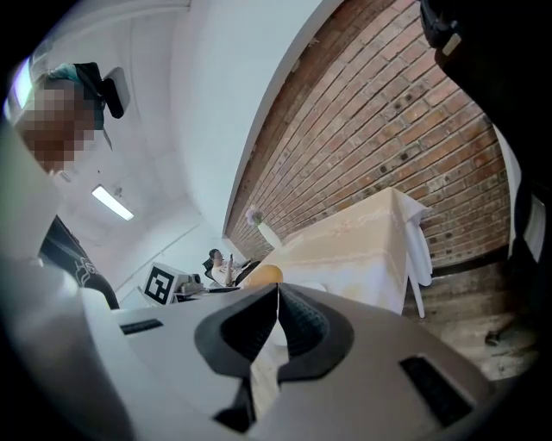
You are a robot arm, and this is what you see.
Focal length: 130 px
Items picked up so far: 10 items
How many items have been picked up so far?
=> 10 items.
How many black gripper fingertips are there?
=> Two.
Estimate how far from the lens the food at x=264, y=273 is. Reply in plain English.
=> Estimated at 0.22 meters.
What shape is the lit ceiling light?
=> It is a long, thin rectangle.
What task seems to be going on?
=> Possibly picking up a rounded orange item.
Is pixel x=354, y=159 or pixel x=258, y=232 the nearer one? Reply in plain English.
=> Pixel x=354, y=159 is in front.
